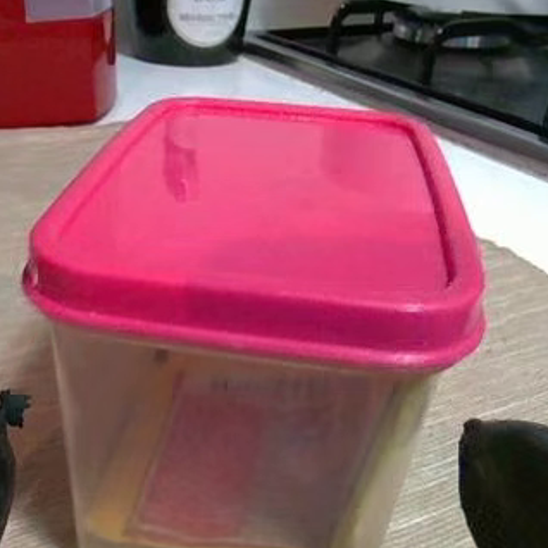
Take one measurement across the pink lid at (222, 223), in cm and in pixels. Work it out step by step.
Real size ≈ 6.3 cm
Opposite edges: (55, 205), (478, 252)
Size in pixels = √((478 - 55)² + (252 - 205)²) = 426 px
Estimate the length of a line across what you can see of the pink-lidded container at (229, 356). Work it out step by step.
Real size ≈ 5.2 cm
Opposite edges: (53, 342), (436, 373)
Size in pixels = √((436 - 53)² + (373 - 342)²) = 384 px
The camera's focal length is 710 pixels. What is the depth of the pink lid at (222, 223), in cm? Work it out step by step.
Depth = focal length × real size / size in pixels = 710 × 6.3 / 426 = 10.5 cm
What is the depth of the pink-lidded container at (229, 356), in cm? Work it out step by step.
Depth = focal length × real size / size in pixels = 710 × 5.2 / 384 = 9.6 cm
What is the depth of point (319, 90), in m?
0.468
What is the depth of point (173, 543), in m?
0.118
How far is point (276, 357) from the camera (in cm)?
9.2
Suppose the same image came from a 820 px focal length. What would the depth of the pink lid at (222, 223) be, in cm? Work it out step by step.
Depth = focal length × real size / size in pixels = 820 × 6.3 / 426 = 12.1 cm
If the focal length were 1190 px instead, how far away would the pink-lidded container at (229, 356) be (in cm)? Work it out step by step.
Depth = focal length × real size / size in pixels = 1190 × 5.2 / 384 = 16.1 cm
